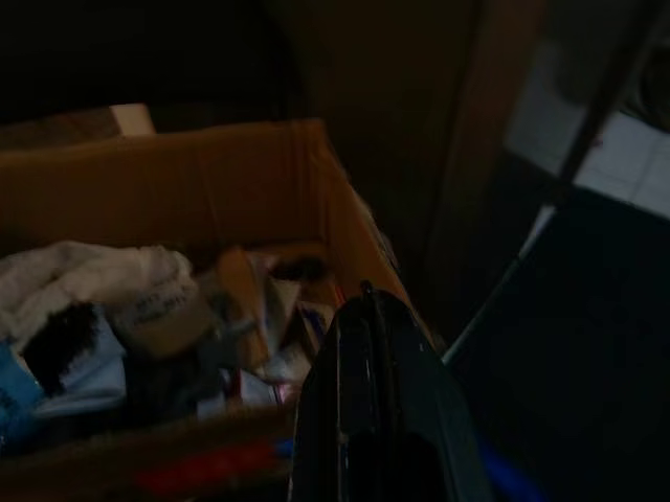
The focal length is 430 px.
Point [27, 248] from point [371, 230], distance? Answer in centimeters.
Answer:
approx. 43 cm
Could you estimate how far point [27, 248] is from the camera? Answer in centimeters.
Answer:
approx. 51 cm
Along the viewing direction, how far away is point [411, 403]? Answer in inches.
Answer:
approx. 3 in
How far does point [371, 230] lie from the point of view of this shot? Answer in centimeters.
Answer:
approx. 35 cm
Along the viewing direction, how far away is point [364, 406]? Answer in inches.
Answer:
approx. 3 in
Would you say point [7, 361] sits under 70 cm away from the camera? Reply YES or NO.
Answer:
YES
